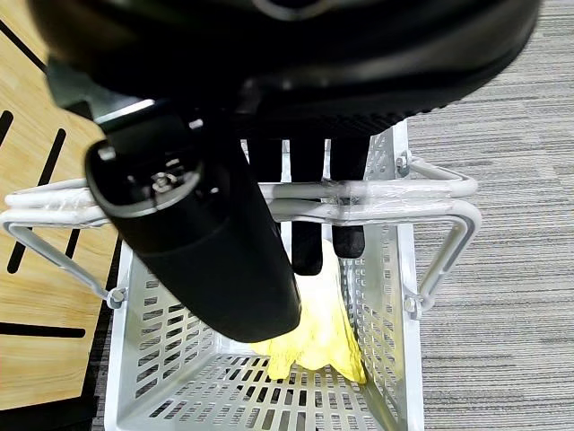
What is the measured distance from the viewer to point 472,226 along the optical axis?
0.378 ft

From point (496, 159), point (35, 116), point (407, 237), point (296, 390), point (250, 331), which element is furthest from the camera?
point (496, 159)

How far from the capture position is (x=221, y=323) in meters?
0.075

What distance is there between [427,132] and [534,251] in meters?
0.387

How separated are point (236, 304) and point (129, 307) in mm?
253

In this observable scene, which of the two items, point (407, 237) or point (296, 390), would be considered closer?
point (407, 237)

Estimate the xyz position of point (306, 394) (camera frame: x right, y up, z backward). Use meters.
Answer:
(0.023, -0.193, -0.307)

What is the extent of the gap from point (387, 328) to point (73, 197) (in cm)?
25.3

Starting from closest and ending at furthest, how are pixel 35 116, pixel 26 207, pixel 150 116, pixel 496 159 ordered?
pixel 150 116
pixel 26 207
pixel 35 116
pixel 496 159

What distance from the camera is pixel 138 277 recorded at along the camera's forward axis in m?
0.281

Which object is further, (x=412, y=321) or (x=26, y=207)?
(x=412, y=321)

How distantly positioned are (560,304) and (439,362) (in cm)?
28.0

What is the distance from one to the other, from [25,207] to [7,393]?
0.451 metres

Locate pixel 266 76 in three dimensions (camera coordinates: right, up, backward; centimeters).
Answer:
(-0.3, 2.6, -4.8)

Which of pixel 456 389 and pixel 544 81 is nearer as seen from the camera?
pixel 456 389

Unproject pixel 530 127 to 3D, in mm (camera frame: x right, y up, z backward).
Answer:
(661, 263, -726)

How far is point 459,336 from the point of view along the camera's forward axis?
0.542 m

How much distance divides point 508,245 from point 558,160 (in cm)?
29.3

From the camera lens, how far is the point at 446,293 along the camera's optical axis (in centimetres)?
57.4

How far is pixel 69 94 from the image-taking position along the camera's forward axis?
1.95 inches

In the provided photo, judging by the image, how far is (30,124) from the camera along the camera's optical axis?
1.500ft

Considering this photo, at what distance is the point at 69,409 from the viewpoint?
496 millimetres

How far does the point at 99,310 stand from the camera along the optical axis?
0.569m
